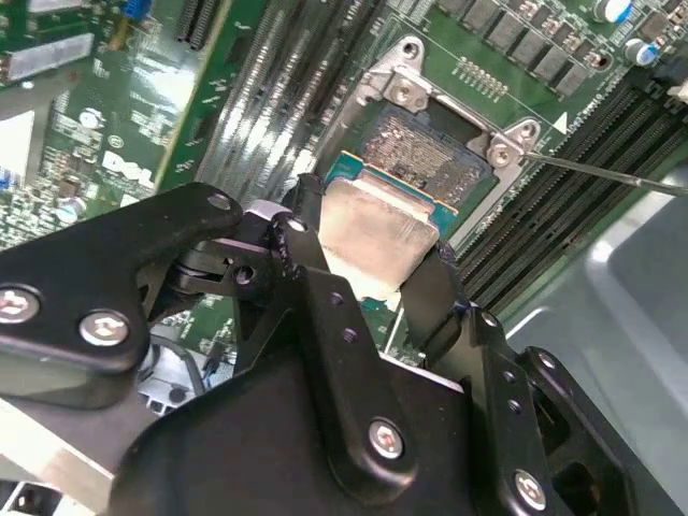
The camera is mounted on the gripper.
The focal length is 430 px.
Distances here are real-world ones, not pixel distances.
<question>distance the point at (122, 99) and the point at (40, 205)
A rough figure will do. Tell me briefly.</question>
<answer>It's about 3 inches.</answer>
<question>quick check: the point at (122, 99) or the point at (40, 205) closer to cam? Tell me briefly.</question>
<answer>That's the point at (122, 99).</answer>
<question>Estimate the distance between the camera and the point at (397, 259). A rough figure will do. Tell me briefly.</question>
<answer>The camera is 6 inches from the point at (397, 259).</answer>
